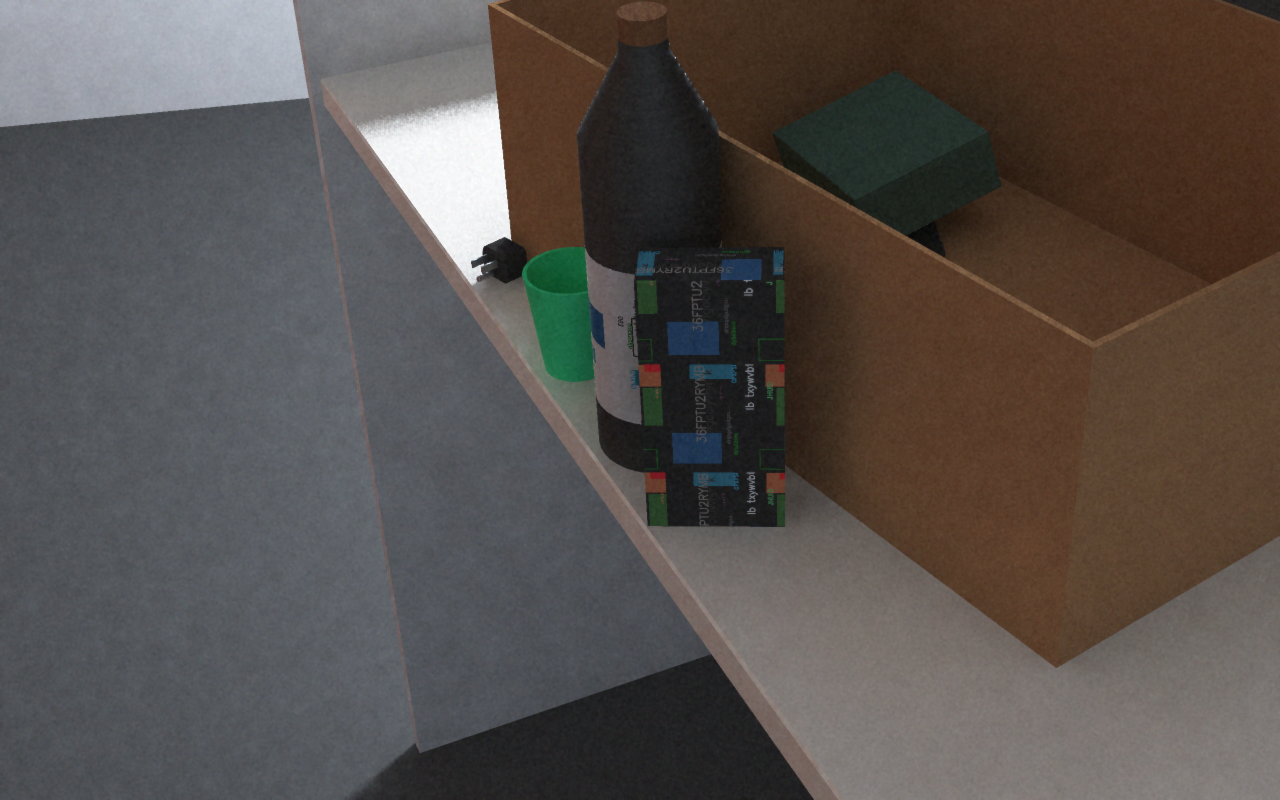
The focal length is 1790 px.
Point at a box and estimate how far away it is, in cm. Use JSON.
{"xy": [712, 384], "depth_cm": 109.2}
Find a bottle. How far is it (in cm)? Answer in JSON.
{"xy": [639, 203], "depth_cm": 108.9}
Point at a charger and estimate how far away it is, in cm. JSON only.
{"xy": [501, 261], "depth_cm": 140.7}
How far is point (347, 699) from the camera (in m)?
2.372
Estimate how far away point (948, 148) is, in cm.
138.9
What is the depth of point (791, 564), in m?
1.122
